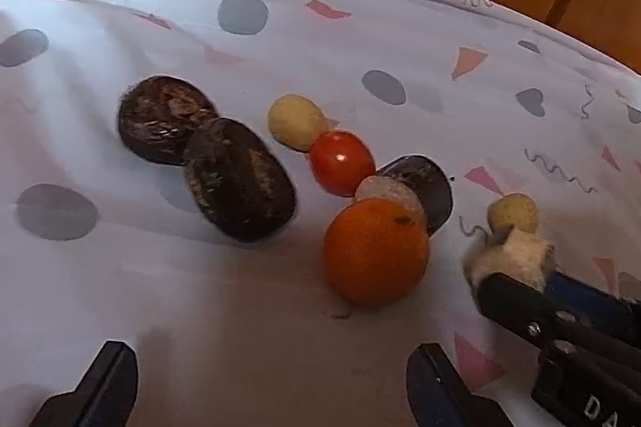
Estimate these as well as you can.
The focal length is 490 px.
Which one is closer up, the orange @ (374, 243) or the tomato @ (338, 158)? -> the orange
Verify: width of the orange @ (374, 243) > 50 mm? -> no
